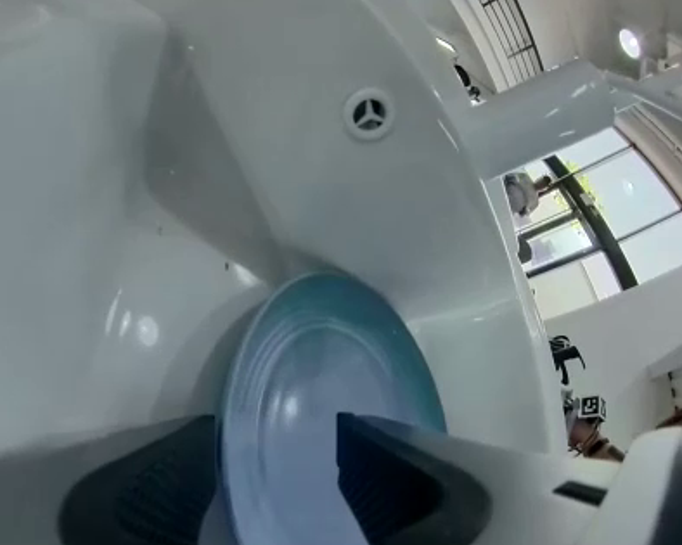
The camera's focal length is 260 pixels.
What distance separates the surface at (324,146) from the camera? Reply in plain English.
Depth: 5.3in.
Which of the two, the surface at (258,97) or the surface at (473,205), is further from the camera? Reply in plain English.
The surface at (473,205), by depth.
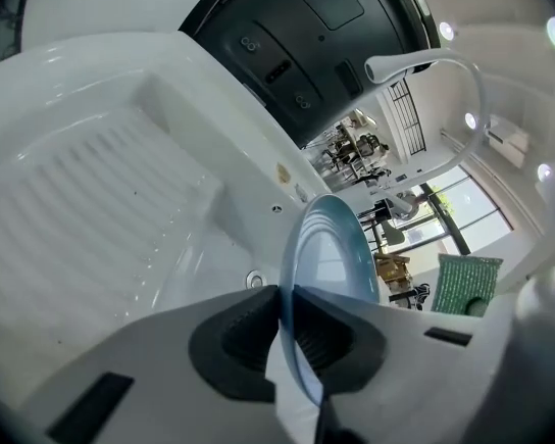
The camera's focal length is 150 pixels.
What distance separates the surface at (385,257) from the camera? Reply in plain English.
Depth: 143.9in.
Which of the two, the surface at (240,227) or the surface at (178,251), is further from the camera? Reply in plain English.
The surface at (240,227), by depth.
